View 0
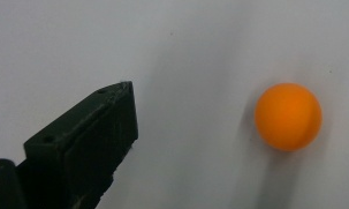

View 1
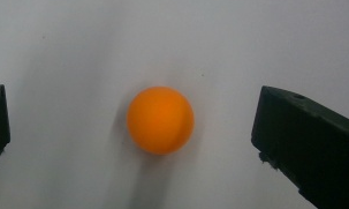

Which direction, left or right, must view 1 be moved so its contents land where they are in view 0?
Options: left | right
right
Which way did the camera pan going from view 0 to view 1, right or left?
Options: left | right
right
